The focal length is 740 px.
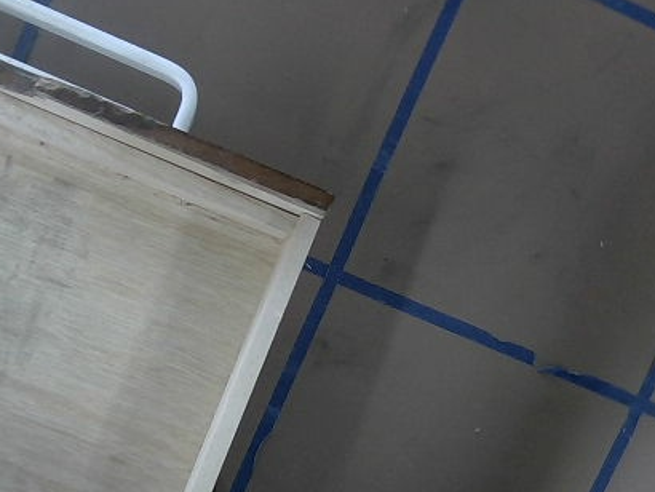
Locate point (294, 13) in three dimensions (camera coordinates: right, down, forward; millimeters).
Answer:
(-22, -151, 491)

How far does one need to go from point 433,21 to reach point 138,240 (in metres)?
0.254

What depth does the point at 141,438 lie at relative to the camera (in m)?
0.367

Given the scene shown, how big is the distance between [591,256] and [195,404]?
0.297 m

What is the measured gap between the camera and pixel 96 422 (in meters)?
0.364

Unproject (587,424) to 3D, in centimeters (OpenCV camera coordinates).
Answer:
(18.3, 12.6, 52.3)

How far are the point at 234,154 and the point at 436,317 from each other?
0.756 ft

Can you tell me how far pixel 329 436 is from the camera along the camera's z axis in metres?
0.507

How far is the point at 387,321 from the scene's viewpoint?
50.7cm

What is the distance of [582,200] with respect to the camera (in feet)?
1.687

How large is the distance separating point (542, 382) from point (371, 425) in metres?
0.123

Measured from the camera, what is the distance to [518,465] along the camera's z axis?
520mm

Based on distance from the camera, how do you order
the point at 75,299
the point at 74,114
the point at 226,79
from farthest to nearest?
the point at 226,79 → the point at 75,299 → the point at 74,114

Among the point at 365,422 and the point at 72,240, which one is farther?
the point at 365,422

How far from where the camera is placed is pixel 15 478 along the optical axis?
359mm

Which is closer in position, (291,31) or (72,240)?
(72,240)

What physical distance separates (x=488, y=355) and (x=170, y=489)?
0.805 ft

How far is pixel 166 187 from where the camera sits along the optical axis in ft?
1.208

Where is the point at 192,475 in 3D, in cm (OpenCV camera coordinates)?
(-6.8, 11.5, 36.1)

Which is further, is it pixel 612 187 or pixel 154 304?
pixel 612 187

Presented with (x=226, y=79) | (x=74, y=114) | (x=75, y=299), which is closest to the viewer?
(x=74, y=114)

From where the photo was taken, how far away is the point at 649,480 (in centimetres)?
52.9

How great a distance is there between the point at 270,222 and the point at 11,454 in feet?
0.575
